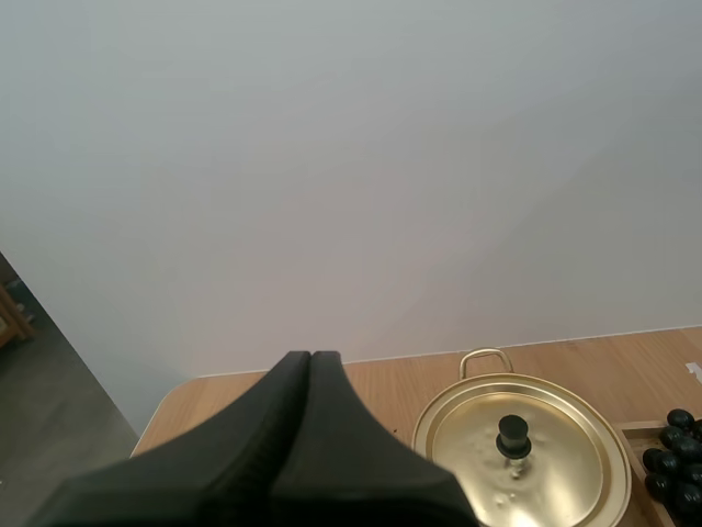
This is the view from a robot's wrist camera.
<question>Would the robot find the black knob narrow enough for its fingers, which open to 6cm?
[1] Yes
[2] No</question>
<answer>[1] Yes</answer>
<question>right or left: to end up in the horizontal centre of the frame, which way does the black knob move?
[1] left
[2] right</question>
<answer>[1] left</answer>
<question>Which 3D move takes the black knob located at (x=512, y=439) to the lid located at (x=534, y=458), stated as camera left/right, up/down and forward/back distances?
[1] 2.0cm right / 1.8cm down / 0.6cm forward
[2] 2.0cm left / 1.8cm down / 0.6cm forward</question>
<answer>[1] 2.0cm right / 1.8cm down / 0.6cm forward</answer>
